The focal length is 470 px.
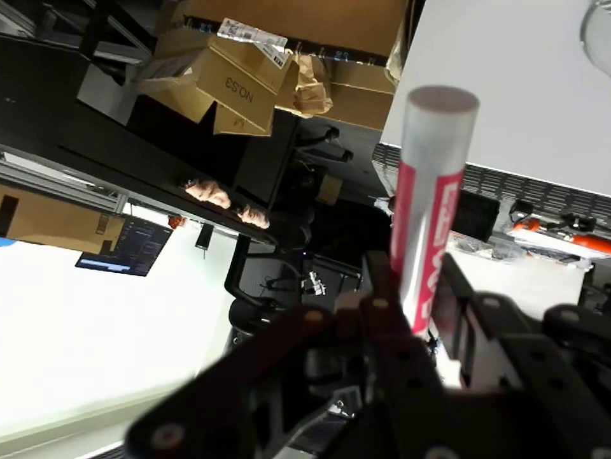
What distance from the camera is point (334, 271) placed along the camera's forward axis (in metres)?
4.154

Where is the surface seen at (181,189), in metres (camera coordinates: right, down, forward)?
(-0.343, -0.111, 1.312)

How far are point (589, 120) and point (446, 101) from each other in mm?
767

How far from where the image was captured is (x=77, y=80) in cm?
91.8

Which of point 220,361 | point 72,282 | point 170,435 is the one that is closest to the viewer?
point 170,435

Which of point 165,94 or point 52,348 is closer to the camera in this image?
point 165,94

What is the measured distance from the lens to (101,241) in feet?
6.024

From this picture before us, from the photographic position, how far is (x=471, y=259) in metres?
1.178

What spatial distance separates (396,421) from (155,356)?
13.680 feet

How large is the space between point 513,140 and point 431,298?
27.65 inches

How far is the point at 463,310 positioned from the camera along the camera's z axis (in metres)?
0.133

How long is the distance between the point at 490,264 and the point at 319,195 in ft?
9.444

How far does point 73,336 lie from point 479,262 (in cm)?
281.2

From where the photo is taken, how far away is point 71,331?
3.068 meters

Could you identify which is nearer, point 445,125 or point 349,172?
point 445,125

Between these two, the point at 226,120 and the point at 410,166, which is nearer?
the point at 410,166

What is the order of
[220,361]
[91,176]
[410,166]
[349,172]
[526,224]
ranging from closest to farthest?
[220,361]
[410,166]
[526,224]
[91,176]
[349,172]

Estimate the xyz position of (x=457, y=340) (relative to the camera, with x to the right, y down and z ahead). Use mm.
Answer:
(45, 33, 138)

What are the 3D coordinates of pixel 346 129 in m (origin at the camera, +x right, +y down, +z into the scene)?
(0.247, -0.596, 2.789)

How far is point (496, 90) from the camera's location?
78.9cm

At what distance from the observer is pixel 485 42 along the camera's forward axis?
81.0cm

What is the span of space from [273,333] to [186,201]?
1282 millimetres

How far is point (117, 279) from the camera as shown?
3.253 metres
